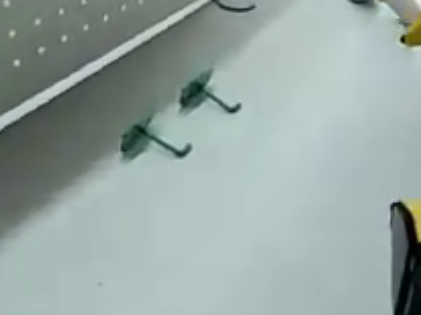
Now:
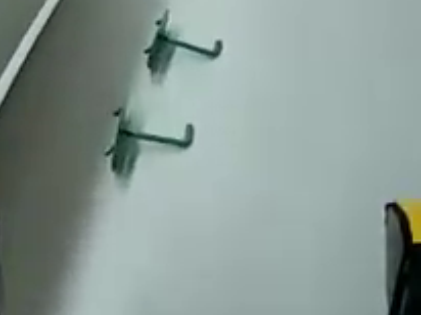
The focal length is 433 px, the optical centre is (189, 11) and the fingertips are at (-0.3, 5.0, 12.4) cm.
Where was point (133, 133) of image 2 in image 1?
[148, 134]
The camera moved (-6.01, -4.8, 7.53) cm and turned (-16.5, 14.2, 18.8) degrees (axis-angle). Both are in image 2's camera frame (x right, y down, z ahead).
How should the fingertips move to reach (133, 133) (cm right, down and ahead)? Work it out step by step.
Same point in image 1: (148, 134)
Lens distortion: small
With the camera's turn undone = (148, 134) rotated by (16.5, -14.2, -18.8) degrees = (63, 35)
Parallax in y = 35 - 133 = -98 px
Pixels from centre = 35 - 11 = 24 px
Depth = (focal length * move down - pixels from centre * move ahead) / parallax = (433 * (-4.8) - 24 * 7.53) / (-98) = (-2078.4 - 180.72) / (-98) = -2259.12 / (-98) = 23.1 cm
Right of the camera: about -3.1 cm
Down from the camera: about 6.8 cm
From the fingertips = (right, down, depth) - fingertips = (-3.1, 6.8, 23.1) - (-0.3, 5.0, 12.4) = (-2.8, 1.8, 10.7) cm
Between the fingers? no
